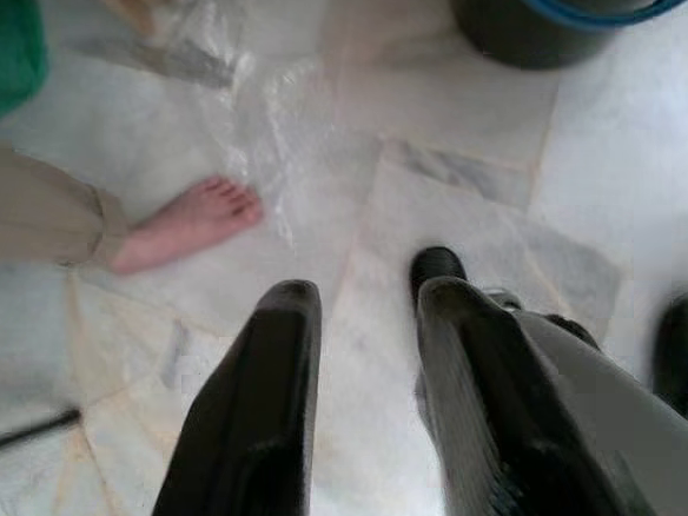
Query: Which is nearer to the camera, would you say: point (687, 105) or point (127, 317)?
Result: point (687, 105)
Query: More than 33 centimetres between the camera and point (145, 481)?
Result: yes
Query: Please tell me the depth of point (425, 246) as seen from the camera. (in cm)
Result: 62.6 centimetres
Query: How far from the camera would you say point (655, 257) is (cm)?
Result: 57.6 centimetres
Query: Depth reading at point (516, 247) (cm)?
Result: 60.4 centimetres
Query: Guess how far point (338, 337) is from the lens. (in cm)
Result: 64.1 centimetres
